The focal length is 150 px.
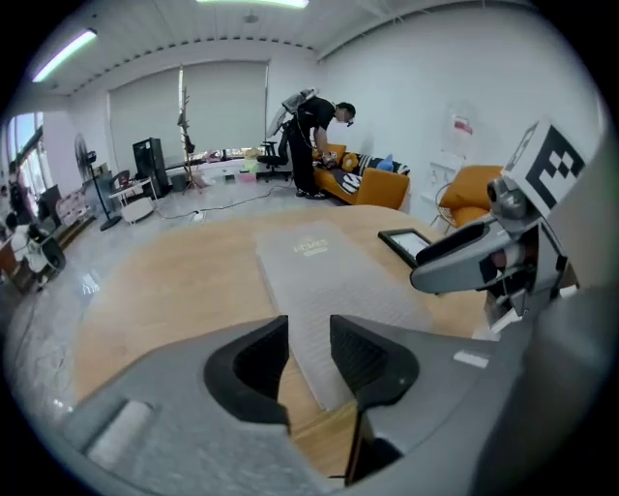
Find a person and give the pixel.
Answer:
(304, 126)

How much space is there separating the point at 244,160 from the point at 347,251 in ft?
10.960

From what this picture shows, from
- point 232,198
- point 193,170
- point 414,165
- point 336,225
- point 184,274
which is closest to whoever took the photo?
point 184,274

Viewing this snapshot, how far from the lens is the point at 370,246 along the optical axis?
0.328 meters

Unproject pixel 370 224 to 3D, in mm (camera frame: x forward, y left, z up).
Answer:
(419, -191, 73)

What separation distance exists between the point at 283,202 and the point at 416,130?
5.486 feet

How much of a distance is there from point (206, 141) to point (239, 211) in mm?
2367

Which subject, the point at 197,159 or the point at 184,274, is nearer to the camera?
the point at 184,274

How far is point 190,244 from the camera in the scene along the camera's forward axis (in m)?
0.283

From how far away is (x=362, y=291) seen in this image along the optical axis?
0.720ft

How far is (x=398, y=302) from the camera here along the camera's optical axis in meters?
0.202

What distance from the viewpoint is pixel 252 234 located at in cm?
32.9

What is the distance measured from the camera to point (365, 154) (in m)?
1.730

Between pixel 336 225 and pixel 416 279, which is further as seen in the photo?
pixel 336 225

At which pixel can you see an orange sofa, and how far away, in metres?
(373, 183), 1.159 metres

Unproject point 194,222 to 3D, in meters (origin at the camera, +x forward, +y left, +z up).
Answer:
(1.234, 1.130, 0.261)

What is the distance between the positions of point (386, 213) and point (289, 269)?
0.452 metres

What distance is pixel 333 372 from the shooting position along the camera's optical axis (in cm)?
12.9

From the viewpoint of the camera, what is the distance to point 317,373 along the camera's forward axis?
0.424 feet
